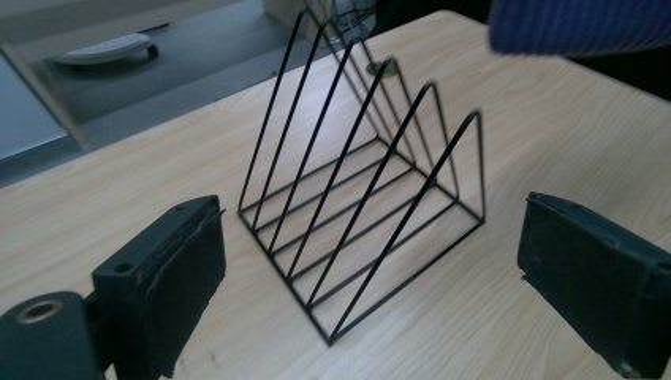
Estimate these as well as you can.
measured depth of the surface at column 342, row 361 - 10.3 inches.
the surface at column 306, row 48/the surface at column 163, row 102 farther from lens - The surface at column 306, row 48.
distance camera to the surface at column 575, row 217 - 2.7 inches.
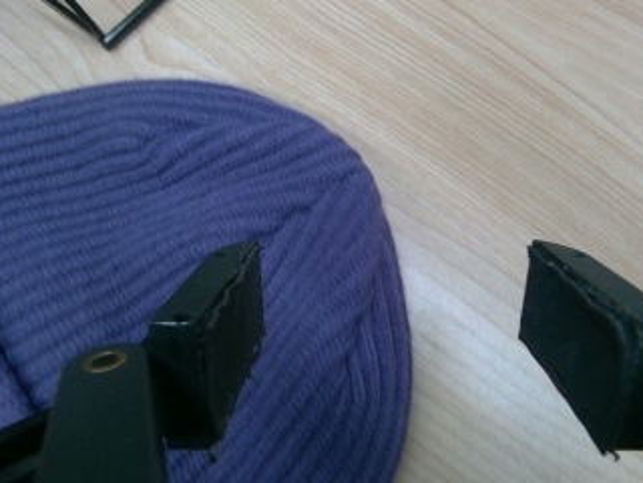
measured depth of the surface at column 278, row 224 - 6.0 inches.
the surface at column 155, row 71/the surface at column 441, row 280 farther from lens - The surface at column 155, row 71.
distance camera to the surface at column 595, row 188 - 6.6 inches.
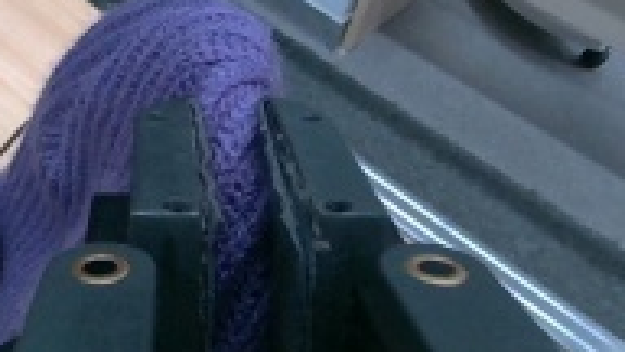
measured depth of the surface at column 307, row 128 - 3.9 inches.
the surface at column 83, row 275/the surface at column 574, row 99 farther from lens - The surface at column 574, row 99.
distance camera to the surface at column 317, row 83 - 62.4 inches.
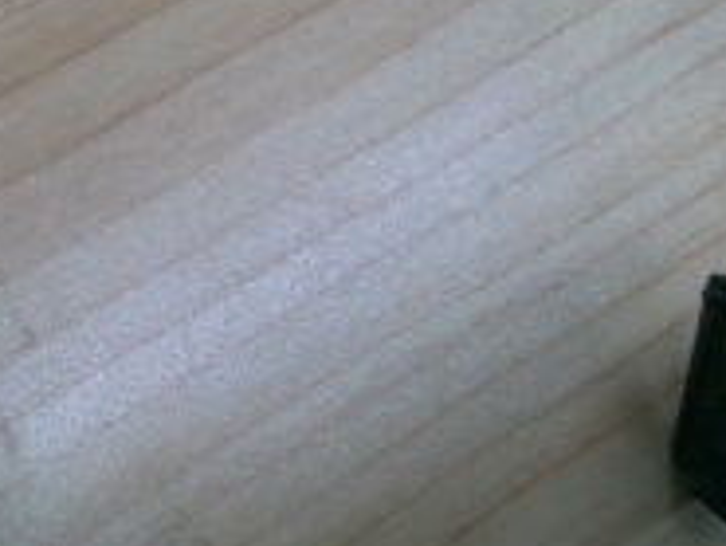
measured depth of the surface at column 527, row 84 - 4.7 inches.
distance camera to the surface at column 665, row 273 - 4.5 inches.
